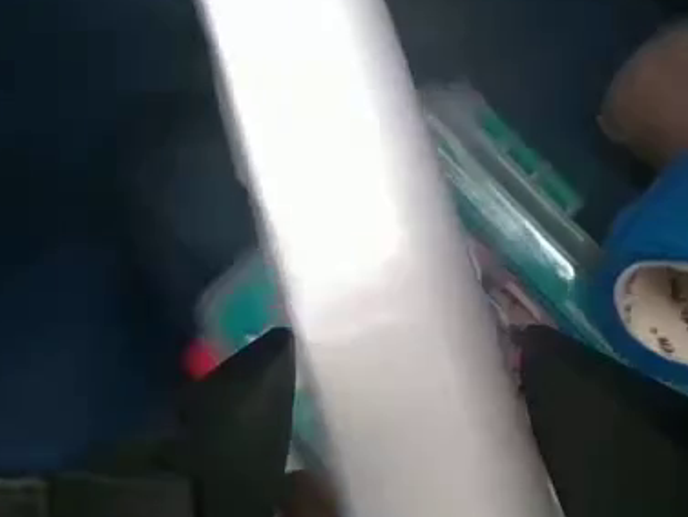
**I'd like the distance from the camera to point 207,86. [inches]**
8.6 in or so.

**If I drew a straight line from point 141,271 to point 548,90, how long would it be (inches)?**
6.5 in

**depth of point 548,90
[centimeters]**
The depth is 21.5 cm.

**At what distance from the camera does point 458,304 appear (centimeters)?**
Maybe 9.6 cm.

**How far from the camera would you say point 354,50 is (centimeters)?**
I'd estimate 10.0 cm.

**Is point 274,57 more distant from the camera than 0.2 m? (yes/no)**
No

